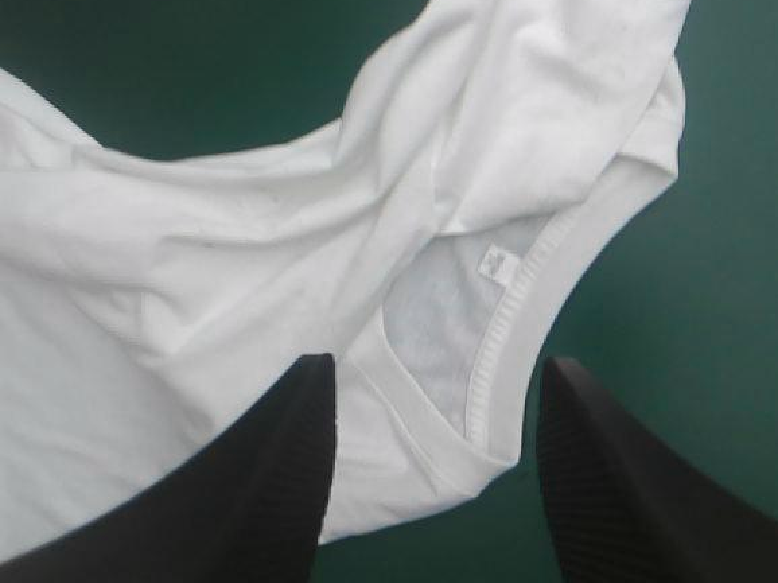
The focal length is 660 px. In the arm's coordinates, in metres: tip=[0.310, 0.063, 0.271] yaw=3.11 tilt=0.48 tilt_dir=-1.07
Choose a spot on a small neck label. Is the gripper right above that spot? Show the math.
Small neck label: pixel (498, 261)
Where the gripper would land: (535, 321)
Offset right in the picture ≈ -0.017 m
Offset up in the picture ≈ 0.027 m
Picture right, in the arm's axes = (cos(yaw), sin(yaw)) = (cos(3.11), sin(3.11)) = (-1.000, 0.032)
Picture up, in the arm's axes = (-sin(yaw), cos(yaw)) = (-0.032, -1.000)
Move = offset right · picture right + offset up · picture up = -0.017 · (-1.000, 0.032) + 0.027 · (-0.032, -1.000) = (0.016, -0.028) m
New position = tip + move = (0.310, 0.063) + (0.016, -0.028) = (0.326, 0.035) m
Length of the move = √(0.016² + (-0.028)²) = 0.032 m
Lined up (within 0.02 m)? 0.032 ≥ 0.02, so no
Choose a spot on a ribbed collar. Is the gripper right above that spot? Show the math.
Ribbed collar: pixel (518, 333)
Where the gripper would land: (535, 321)
Offset right in the picture ≈ -0.007 m
Offset up in the picture ≈ -0.005 m
Picture right, in the arm's axes = (cos(yaw), sin(yaw)) = (cos(3.11), sin(3.11)) = (-1.000, 0.032)
Picture up, in the arm's axes = (-sin(yaw), cos(yaw)) = (-0.032, -1.000)
Move = offset right · picture right + offset up · picture up = -0.007 · (-1.000, 0.032) + (-0.005) · (-0.032, -1.000) = (0.007, 0.005) m
New position = tip + move = (0.310, 0.063) + (0.007, 0.005) = (0.317, 0.068) m
Length of the move = √(0.007² + 0.005²) = 0.009 m
Lined up (within 0.02 m)? 0.009 < 0.02, so yes
